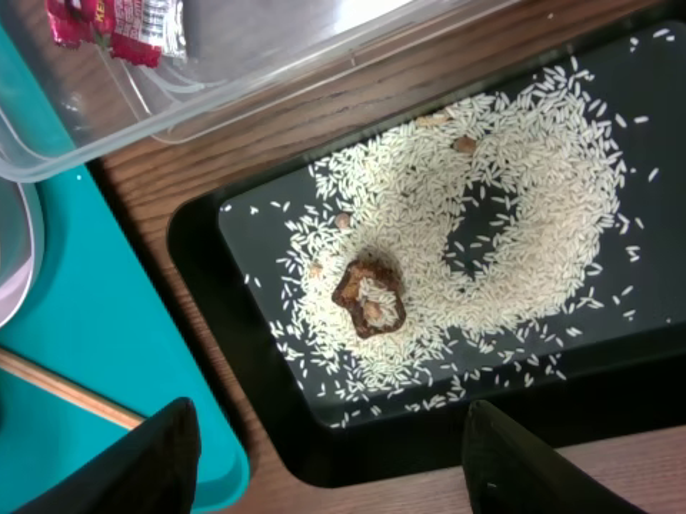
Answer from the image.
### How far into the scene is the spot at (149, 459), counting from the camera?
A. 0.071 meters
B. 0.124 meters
A

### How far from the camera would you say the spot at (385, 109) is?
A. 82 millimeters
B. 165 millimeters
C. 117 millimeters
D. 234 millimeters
D

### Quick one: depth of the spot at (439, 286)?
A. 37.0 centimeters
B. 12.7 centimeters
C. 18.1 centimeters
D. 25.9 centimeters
D

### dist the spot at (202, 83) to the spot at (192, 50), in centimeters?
1.6 centimeters

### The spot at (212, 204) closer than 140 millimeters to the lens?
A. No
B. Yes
A

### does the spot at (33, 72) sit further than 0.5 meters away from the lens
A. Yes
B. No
B

